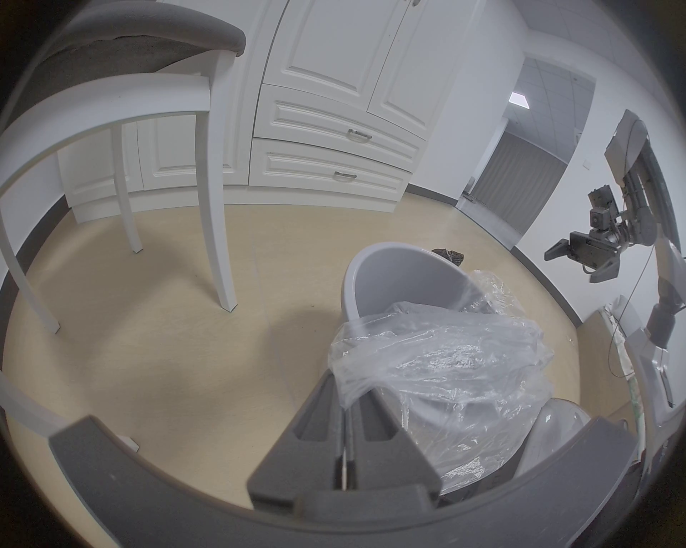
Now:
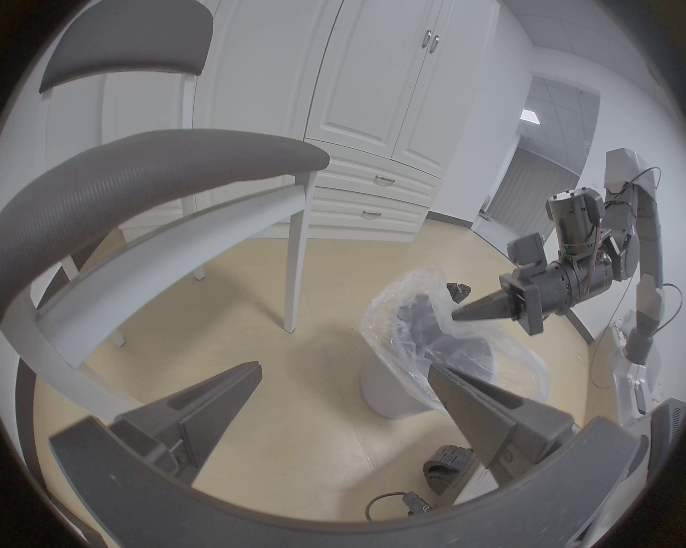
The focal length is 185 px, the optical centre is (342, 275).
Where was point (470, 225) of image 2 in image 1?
[454, 203]
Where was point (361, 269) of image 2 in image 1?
[330, 236]
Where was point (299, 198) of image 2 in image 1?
[201, 93]
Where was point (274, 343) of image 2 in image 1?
[208, 324]
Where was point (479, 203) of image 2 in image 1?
[463, 184]
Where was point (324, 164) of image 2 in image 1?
[237, 40]
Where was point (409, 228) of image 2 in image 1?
[389, 195]
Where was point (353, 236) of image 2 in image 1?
[324, 202]
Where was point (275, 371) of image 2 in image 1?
[205, 362]
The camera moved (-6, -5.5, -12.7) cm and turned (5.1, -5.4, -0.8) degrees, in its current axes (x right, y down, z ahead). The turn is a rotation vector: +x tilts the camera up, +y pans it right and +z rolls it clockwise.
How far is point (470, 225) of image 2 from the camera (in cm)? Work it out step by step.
Same point in image 1: (454, 203)
Lens distortion: too large to triangulate
Depth by eye ≈ 216.9 cm
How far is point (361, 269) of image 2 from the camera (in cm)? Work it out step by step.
Same point in image 1: (330, 236)
Lens distortion: small
Without the rotation = (330, 236) rotated by (-5.1, 5.4, 0.8) degrees = (348, 253)
Shift in y = 253 − 269 = -16 px
Pixels from centre = 253 − 275 = -22 px
Depth = (focal length × move down − pixels from centre × move ahead) / shift = (185 × (-5.5) − (-22) × (-12.7)) / (-16) = (-1017.5 − 279.4) / (-16) = -1296.9 / (-16) = 81.1 cm
